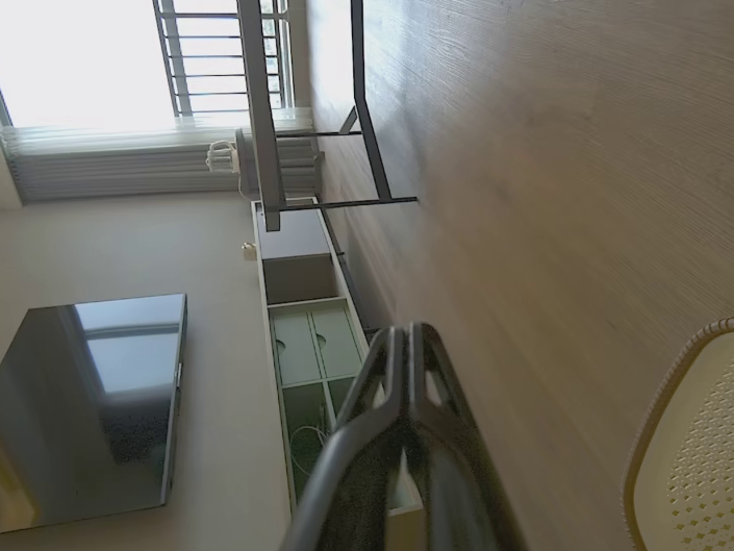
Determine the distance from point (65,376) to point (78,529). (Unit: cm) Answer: 64.0 centimetres.
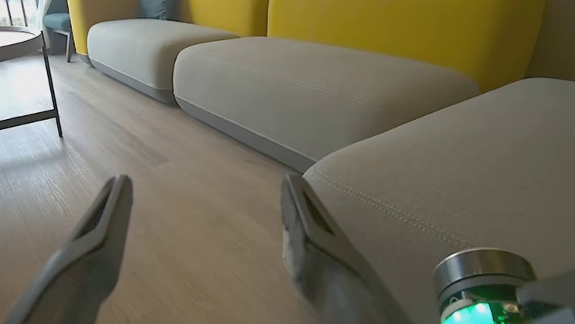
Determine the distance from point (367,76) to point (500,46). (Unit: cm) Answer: 44.0 centimetres.
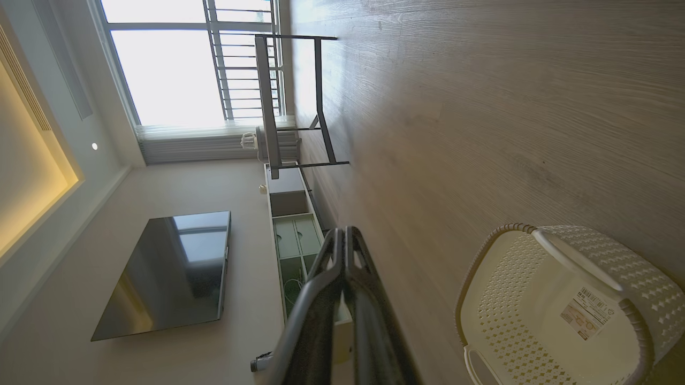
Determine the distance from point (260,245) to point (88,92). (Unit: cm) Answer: 267.5 centimetres.
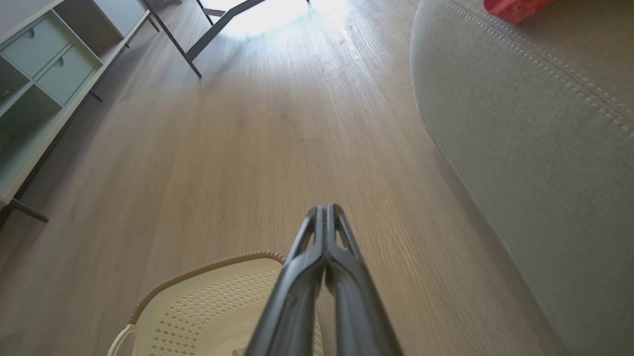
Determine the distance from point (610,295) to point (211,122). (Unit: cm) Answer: 108.7 centimetres.
